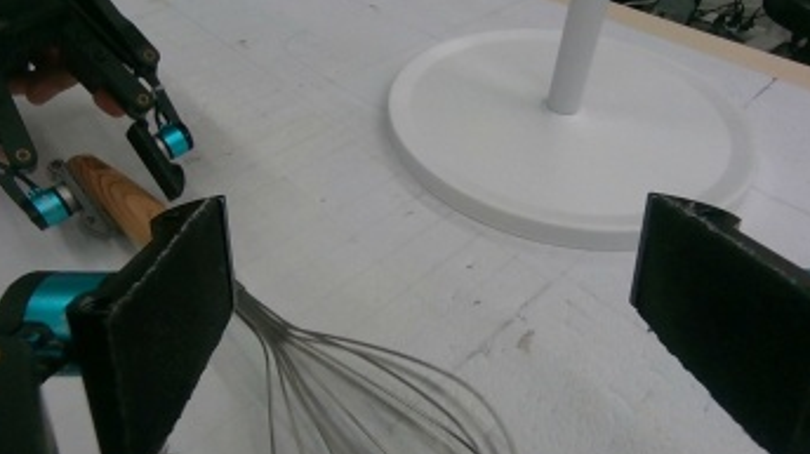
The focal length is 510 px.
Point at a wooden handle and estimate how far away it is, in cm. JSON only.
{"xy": [130, 205], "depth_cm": 22.8}
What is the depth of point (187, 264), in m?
0.078
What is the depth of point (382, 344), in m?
0.199
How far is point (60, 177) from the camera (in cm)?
22.5
